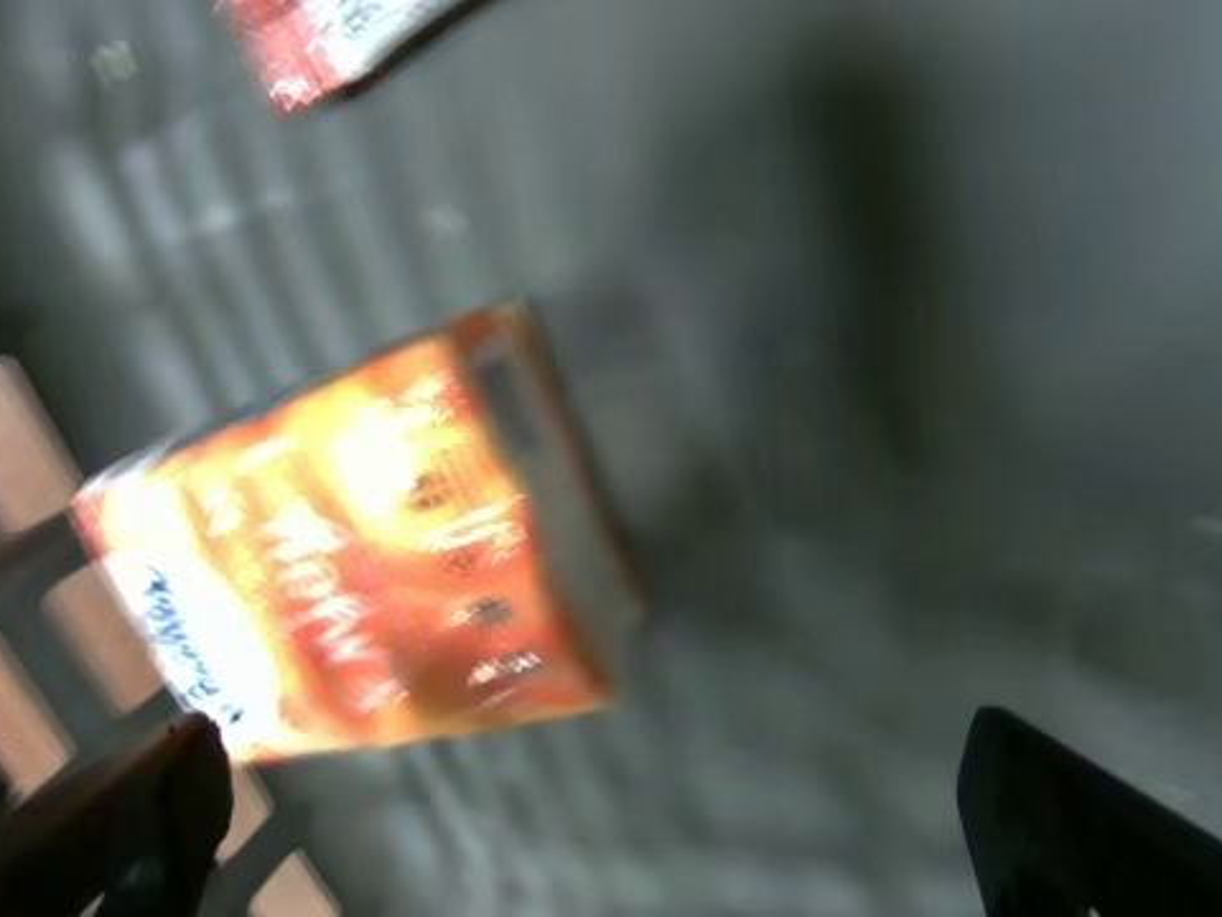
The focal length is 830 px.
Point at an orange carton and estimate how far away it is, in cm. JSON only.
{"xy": [378, 546], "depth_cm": 10.8}
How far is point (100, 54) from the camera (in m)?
0.122
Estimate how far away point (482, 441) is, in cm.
10.1
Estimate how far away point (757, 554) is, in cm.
12.4
